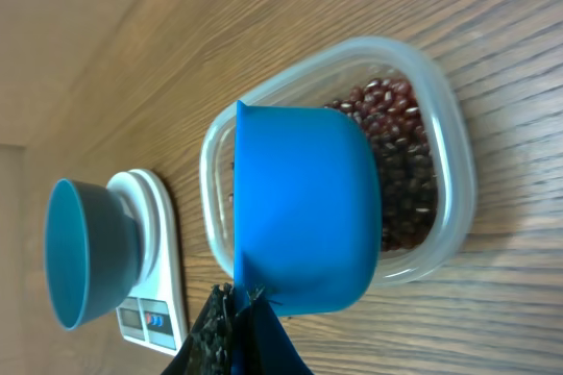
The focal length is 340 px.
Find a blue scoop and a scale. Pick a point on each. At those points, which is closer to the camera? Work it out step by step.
Blue scoop: pixel (306, 183), depth ≈ 10.3 cm
Scale: pixel (150, 311), depth ≈ 40.0 cm
Compare the depths: 10.3 < 40.0
Closer to the camera: blue scoop
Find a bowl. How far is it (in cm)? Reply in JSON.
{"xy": [319, 79], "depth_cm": 17.8}
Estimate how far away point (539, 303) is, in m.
0.162
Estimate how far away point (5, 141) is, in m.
0.951
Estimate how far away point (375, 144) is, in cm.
17.8
